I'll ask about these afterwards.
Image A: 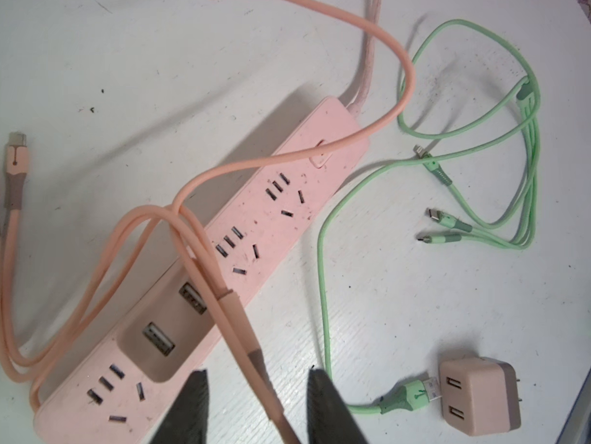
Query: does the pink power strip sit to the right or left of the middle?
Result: left
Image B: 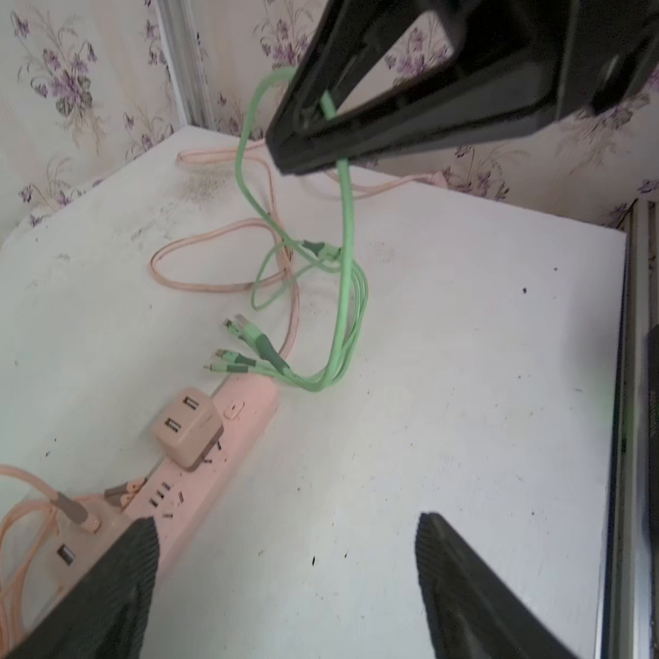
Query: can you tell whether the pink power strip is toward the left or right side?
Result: left
